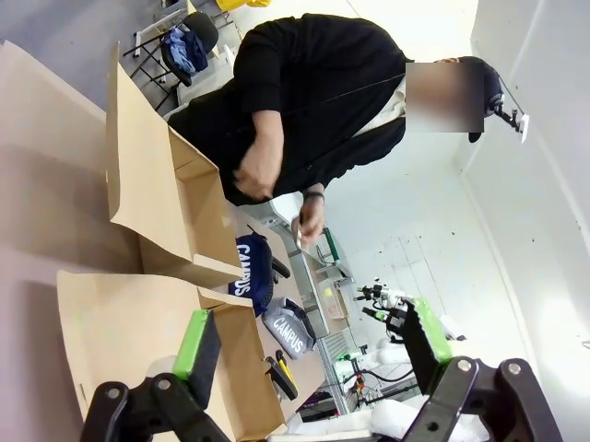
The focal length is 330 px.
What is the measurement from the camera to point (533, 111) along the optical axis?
2045 mm

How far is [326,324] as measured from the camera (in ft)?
6.95

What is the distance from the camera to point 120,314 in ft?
0.96

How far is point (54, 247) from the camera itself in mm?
307

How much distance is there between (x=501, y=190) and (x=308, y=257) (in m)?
2.13

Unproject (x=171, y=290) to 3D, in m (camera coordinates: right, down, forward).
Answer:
(-0.145, 0.076, 0.373)

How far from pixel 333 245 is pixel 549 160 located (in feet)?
6.05

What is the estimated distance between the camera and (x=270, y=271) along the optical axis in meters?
0.78

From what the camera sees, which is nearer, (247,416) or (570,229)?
(247,416)

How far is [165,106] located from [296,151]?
200.6 cm

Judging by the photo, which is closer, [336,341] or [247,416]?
[247,416]

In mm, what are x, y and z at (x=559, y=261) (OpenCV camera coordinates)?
(2215, 303, 2172)

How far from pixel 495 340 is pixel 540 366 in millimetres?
627

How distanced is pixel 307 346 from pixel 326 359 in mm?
1160

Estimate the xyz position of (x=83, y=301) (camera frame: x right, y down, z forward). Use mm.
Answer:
(-197, 71, 264)

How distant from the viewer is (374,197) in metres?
3.92

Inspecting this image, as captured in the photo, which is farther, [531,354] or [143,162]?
[531,354]

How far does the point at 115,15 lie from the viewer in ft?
6.80

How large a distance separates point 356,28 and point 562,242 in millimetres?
2529

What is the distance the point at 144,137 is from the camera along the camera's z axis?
0.39m

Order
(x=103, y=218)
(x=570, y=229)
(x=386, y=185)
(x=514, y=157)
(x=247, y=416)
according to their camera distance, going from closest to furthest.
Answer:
(x=103, y=218) < (x=247, y=416) < (x=570, y=229) < (x=514, y=157) < (x=386, y=185)

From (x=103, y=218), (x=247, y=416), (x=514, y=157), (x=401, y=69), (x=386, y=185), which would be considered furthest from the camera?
(x=386, y=185)

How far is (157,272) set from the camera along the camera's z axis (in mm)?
450
